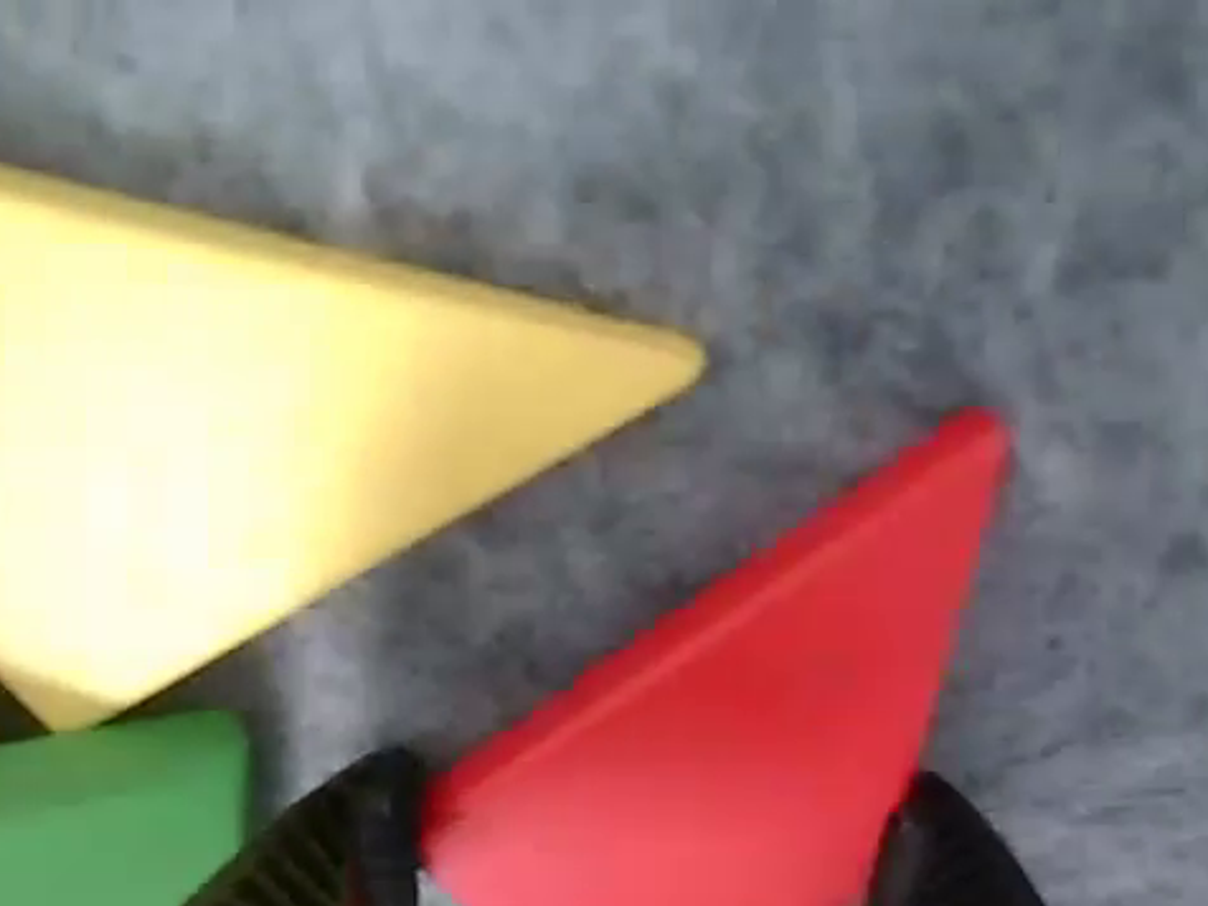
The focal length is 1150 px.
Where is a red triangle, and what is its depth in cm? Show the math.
Pixel: (724, 790)
Opposite edges: (544, 706), (897, 808)
Size in the image = sqrt((897 - 544)**2 + (808 - 706)**2) = 367 px
True size ~ 3.5 cm
Distance = focal length * true size / size in the image = 1150 * 3.5 / 367 = 11.0 cm
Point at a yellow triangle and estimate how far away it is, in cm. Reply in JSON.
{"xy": [140, 455], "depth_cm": 9.4}
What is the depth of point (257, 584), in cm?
9.9
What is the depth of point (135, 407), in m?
0.092
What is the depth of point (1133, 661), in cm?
10.9
